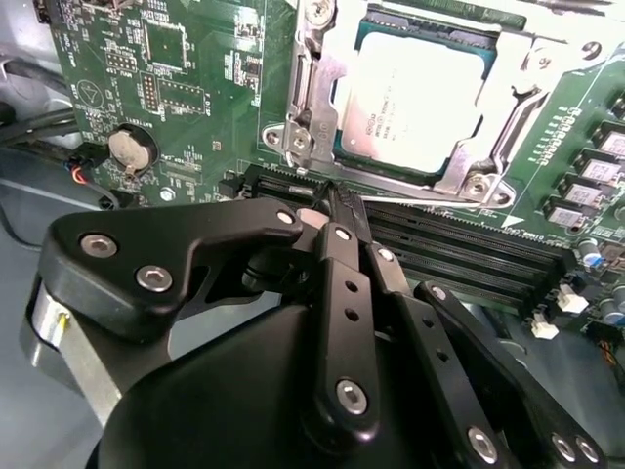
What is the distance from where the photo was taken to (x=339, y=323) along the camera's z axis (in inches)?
3.15

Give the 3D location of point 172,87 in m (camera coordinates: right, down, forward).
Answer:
(-0.057, -0.059, 0.158)

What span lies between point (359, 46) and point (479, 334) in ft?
0.312

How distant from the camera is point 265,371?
0.071 meters

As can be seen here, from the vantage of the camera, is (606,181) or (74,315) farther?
(606,181)

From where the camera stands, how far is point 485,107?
12.7 cm

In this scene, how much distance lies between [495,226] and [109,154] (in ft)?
0.596

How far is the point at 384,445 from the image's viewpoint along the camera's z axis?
0.068 meters

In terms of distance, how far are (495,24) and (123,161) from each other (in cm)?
16.2

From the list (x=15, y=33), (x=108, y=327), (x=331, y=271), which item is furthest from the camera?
(x=15, y=33)

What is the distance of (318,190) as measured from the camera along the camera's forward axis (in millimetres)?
160

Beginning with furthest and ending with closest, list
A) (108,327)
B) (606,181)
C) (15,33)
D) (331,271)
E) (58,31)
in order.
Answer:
(15,33)
(58,31)
(606,181)
(331,271)
(108,327)

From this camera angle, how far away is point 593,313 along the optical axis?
17.9 centimetres

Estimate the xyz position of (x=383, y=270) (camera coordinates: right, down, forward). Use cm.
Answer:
(2.2, 1.2, 12.0)

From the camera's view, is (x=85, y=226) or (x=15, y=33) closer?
(x=85, y=226)

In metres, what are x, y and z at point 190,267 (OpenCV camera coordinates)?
(-0.025, 0.008, 0.081)

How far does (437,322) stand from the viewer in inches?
3.96

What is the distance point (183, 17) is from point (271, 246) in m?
0.094

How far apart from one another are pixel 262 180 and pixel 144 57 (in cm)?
6.7

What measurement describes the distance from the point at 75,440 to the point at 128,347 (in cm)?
9.1

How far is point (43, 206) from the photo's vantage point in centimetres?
20.4

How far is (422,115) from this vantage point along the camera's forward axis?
0.132 meters

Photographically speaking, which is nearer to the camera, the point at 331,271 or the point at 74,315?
the point at 74,315
